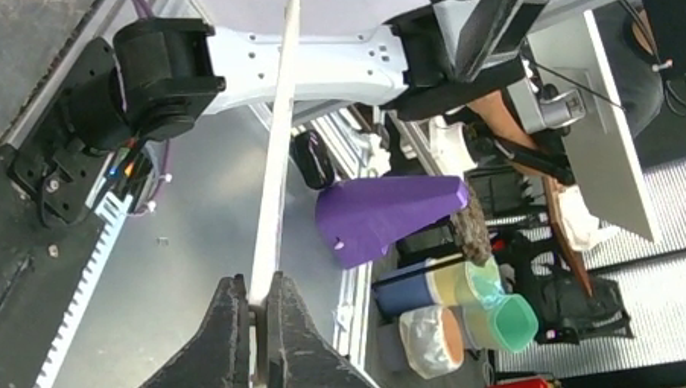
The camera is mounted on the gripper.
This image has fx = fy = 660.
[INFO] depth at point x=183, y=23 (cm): 50.2
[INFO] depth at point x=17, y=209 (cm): 48.4
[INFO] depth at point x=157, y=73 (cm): 48.4
